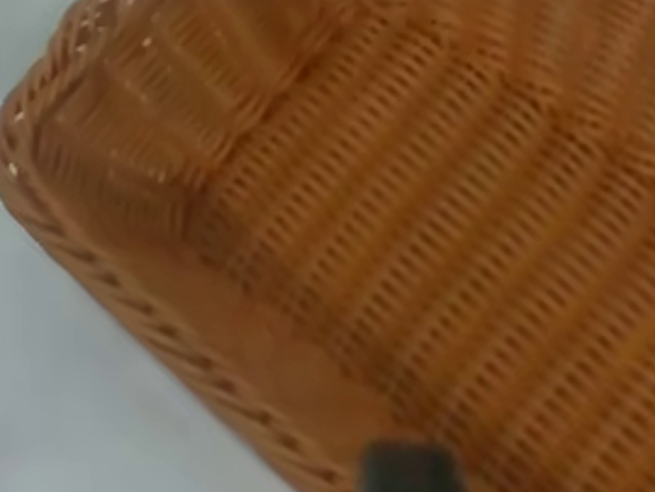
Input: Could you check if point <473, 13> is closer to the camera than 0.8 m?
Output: Yes
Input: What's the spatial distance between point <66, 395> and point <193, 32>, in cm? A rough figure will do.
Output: Approximately 14 cm.
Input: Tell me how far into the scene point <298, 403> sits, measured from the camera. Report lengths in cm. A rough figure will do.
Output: Roughly 46 cm.
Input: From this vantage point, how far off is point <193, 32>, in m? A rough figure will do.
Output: Approximately 0.51 m.
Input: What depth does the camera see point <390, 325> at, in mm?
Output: Roughly 521 mm.
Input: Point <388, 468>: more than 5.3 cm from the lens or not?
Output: Yes
